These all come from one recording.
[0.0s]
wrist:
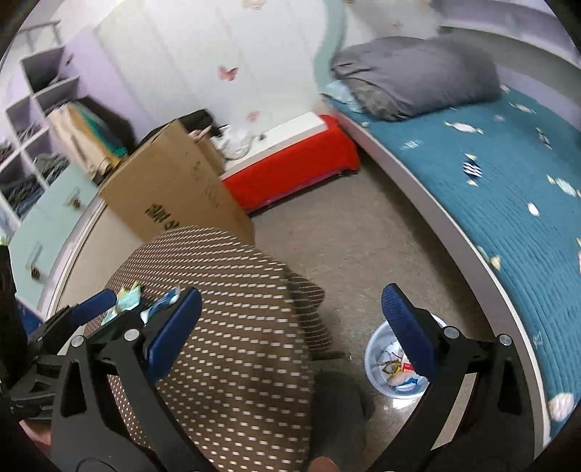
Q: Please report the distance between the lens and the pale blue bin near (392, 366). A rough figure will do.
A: Maybe 613 mm.
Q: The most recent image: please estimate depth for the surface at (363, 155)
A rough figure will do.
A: I'd estimate 1462 mm.
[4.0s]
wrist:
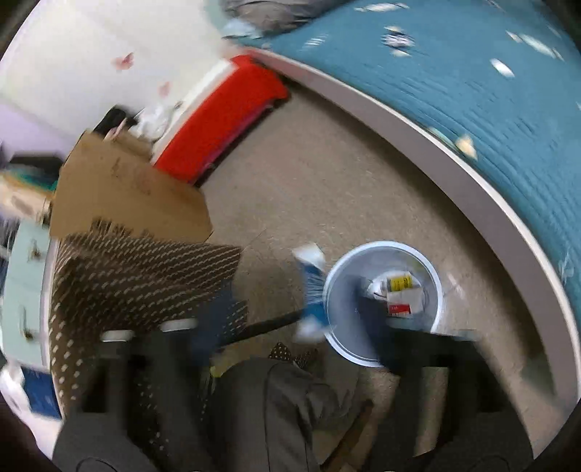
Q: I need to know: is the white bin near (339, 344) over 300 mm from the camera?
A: yes
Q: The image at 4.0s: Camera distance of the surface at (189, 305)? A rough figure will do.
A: Looks like 261 mm.
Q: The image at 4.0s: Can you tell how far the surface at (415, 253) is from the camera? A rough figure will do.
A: The camera is 377 mm from the surface at (415, 253).
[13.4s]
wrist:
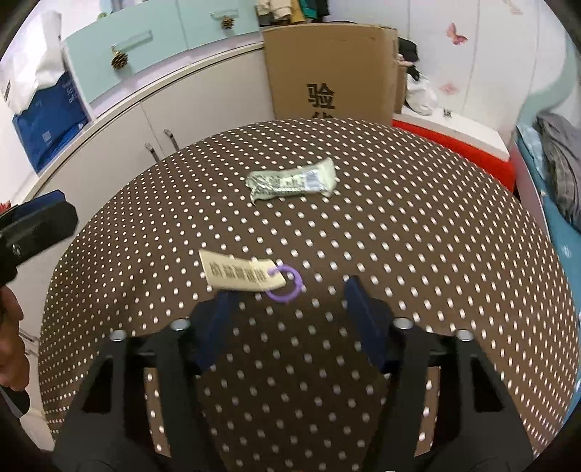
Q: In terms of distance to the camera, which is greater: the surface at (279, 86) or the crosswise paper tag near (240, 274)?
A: The surface at (279, 86) is further.
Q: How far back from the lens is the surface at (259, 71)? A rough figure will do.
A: Somewhere near 723 mm.
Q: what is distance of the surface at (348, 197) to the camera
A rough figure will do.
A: 173 mm, roughly.
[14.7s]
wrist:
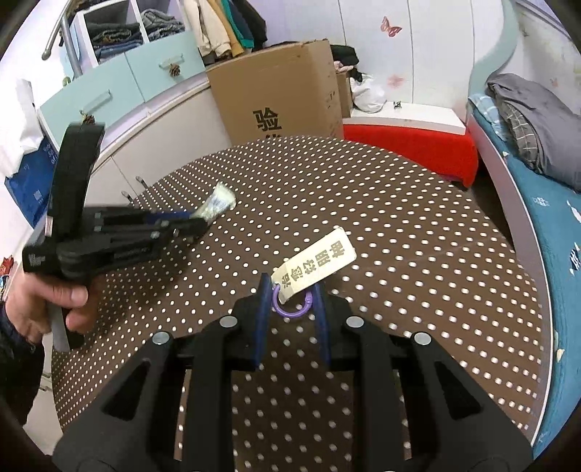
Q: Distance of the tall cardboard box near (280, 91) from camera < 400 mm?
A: no
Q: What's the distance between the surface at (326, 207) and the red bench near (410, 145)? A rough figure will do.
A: Best guess: 1086 mm.
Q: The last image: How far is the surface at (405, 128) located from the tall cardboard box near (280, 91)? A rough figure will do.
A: 689 mm or so.
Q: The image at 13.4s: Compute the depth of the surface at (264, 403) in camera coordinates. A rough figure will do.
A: The camera is 88 mm from the surface at (264, 403).
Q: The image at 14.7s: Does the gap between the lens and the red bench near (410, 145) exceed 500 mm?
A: yes
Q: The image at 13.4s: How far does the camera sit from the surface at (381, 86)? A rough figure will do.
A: It's roughly 594 mm from the lens.
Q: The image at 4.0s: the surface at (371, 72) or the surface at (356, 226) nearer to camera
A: The surface at (371, 72) is closest.
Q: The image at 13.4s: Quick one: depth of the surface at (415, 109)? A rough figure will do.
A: The depth is 940 mm.
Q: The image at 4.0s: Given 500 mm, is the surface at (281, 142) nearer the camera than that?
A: no
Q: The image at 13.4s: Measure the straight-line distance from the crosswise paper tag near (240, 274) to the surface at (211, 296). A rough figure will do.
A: About 29 mm apart.
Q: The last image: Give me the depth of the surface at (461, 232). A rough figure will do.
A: I'd estimate 150 mm.
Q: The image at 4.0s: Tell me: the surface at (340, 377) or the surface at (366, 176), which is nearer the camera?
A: That would be the surface at (340, 377).
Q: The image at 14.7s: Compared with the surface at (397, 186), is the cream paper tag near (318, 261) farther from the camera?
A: no
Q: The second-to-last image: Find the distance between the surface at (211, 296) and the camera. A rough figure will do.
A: 133 mm from the camera.
